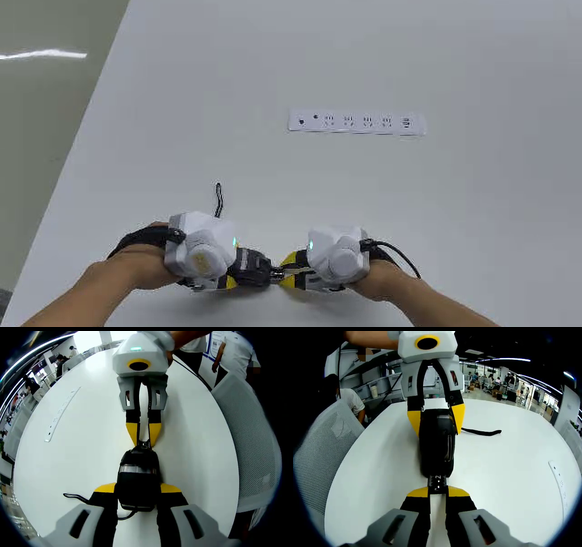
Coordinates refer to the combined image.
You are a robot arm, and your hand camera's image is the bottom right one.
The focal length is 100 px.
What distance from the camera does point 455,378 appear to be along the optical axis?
0.380 feet

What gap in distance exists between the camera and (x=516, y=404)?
3.135 metres

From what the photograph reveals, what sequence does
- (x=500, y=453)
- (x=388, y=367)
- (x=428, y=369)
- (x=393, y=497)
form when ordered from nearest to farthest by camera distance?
(x=393, y=497)
(x=500, y=453)
(x=428, y=369)
(x=388, y=367)

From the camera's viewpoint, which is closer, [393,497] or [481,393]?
[393,497]

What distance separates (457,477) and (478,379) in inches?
239.45

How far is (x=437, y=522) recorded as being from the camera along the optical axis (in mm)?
88

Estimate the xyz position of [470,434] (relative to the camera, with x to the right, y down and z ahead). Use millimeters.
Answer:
(74, -18, 218)

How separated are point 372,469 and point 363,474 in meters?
0.023

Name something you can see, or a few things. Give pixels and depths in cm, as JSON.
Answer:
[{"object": "case", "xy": [436, 445], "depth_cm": 10.5}]

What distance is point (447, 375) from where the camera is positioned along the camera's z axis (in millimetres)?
114

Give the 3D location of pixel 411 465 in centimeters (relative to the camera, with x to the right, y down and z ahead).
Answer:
(-4.7, 4.0, 15.9)

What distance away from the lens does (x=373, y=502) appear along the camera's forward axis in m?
0.099

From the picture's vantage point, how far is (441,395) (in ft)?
2.802

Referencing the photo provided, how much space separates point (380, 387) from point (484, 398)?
3386mm

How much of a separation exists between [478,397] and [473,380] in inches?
96.80

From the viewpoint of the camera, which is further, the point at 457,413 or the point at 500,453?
the point at 500,453

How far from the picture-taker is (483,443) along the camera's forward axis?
0.194m

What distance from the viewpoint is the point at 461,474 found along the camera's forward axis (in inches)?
5.60
